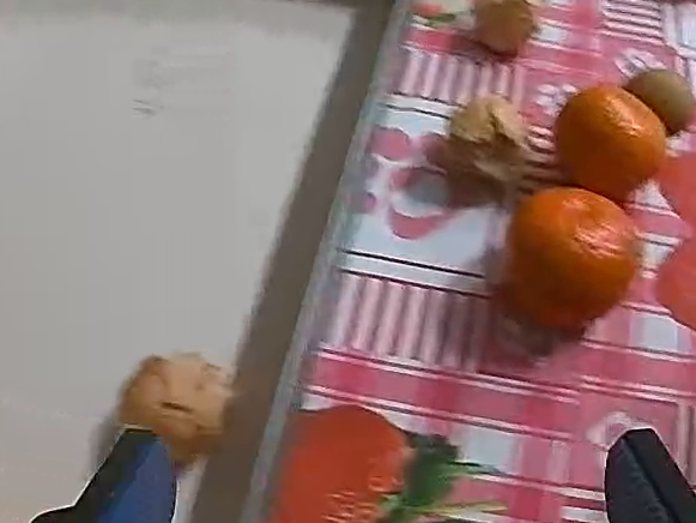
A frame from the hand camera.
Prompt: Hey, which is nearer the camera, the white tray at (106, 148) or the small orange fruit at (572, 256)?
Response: the small orange fruit

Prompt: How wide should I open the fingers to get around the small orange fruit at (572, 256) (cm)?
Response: approx. 3.7 cm

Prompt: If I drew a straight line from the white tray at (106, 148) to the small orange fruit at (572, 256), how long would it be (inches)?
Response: approx. 6.5 in

